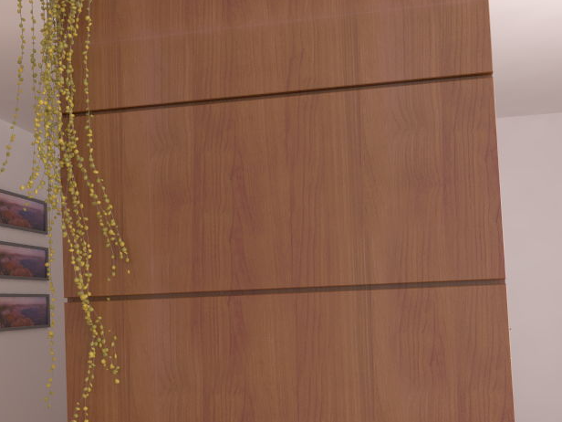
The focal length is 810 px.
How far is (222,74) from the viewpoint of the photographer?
170 cm

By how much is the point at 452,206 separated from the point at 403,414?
0.41m

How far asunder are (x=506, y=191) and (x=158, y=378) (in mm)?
4991

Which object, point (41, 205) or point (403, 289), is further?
point (41, 205)

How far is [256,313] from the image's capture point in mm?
1632

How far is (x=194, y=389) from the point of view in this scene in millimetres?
1633

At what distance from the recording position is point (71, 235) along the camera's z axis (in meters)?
1.70

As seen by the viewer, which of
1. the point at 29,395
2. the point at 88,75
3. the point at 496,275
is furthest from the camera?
the point at 29,395

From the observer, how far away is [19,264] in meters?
5.51

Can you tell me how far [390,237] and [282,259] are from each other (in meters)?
0.22

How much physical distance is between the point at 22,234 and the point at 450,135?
454 centimetres

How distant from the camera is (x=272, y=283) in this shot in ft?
5.37

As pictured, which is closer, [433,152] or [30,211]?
[433,152]

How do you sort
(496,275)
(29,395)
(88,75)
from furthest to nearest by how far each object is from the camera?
(29,395) > (88,75) > (496,275)

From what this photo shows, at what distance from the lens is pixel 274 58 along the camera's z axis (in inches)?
66.3

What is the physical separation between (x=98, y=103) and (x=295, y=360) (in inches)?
27.0

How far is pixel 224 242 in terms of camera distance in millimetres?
1657

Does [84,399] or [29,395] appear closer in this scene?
[84,399]

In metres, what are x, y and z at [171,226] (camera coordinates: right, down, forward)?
(-0.23, 0.03, 1.68)

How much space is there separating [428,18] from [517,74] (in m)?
3.65

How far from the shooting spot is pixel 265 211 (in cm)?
165

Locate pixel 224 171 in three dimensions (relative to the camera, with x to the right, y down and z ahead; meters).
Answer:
(-0.12, -0.08, 1.67)

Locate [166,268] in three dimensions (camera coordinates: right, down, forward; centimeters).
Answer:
(-24, 12, 167)
